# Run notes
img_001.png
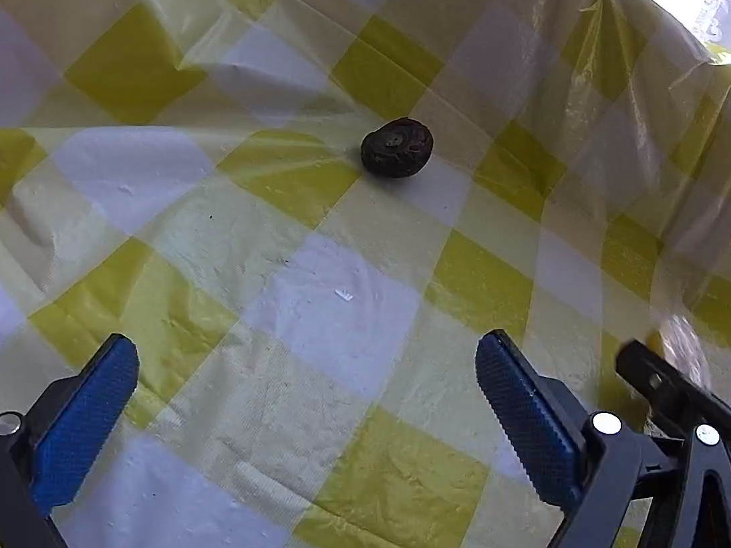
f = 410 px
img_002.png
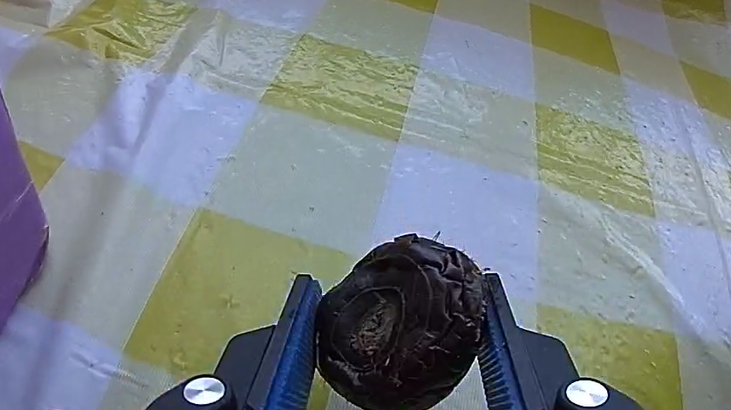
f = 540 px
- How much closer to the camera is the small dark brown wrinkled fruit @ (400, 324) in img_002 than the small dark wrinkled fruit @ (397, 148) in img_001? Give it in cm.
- 11.2 cm
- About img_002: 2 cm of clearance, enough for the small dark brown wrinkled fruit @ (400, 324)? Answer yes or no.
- no
